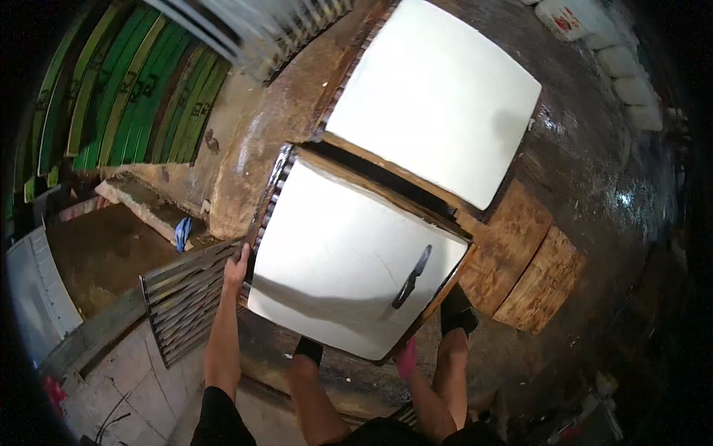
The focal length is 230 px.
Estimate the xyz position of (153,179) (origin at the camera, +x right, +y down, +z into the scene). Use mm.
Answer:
(-1085, -250, 848)

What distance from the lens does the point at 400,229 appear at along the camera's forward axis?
525 mm

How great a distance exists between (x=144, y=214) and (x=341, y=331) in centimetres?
95.5

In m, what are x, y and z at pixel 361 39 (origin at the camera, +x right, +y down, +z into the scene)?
(0.017, -0.487, 0.449)

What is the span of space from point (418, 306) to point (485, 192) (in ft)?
1.191

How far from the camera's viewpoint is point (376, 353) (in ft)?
2.097

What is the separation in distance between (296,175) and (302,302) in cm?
33.6

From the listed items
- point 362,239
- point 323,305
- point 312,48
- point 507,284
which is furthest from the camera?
point 507,284

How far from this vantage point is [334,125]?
1.699ft

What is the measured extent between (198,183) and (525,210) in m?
1.474

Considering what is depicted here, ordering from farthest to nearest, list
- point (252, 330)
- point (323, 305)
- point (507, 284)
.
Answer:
point (252, 330) > point (507, 284) > point (323, 305)

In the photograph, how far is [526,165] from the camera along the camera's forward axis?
2.536 ft

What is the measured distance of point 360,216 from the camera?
0.516m

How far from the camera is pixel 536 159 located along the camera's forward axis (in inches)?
29.82

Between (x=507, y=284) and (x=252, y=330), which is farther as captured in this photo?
(x=252, y=330)

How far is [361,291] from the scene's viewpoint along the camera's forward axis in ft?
1.880

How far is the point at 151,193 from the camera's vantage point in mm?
822

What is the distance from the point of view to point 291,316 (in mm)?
603

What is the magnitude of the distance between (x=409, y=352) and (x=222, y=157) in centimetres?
98.9

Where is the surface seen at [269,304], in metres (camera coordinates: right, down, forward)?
(-0.247, 0.228, 0.598)

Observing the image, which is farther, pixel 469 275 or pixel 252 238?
pixel 469 275

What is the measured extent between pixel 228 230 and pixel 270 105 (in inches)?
20.73
